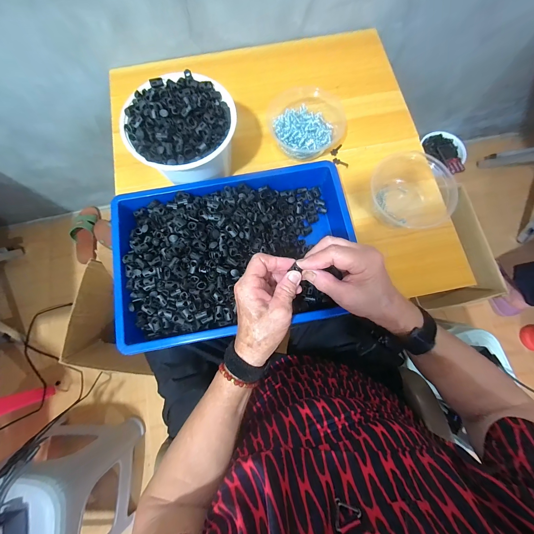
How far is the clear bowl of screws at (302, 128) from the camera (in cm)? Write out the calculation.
Edges: (268, 124), (347, 124)
True size ≈ 14.9 cm
Size in pixels = 347 - 268 = 79 px
Focal length ≈ 240 px
Distance from the camera = focal length · true size / size in pixels = 240 · 14.9 / 79 = 45.3 cm
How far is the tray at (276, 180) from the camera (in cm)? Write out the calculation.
Edges: (112, 273), (355, 233)
True size ≈ 39.2 cm
Size in pixels = √((355 - 112)² + (273 - 233)²) = 246 px
Distance from the camera = focal length · true size / size in pixels = 240 · 39.2 / 246 = 38.2 cm
